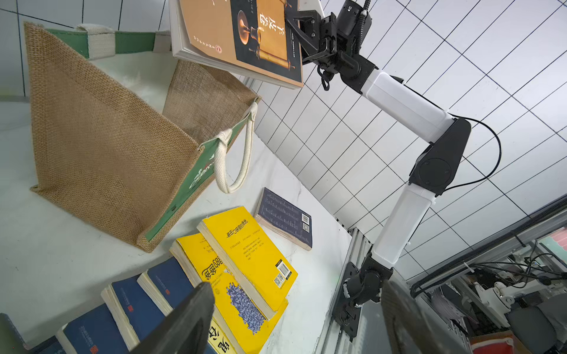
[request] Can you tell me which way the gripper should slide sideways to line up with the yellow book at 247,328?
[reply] Left
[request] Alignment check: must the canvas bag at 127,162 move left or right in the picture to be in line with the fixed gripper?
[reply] Right
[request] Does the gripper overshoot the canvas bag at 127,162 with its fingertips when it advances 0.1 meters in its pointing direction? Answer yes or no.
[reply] No
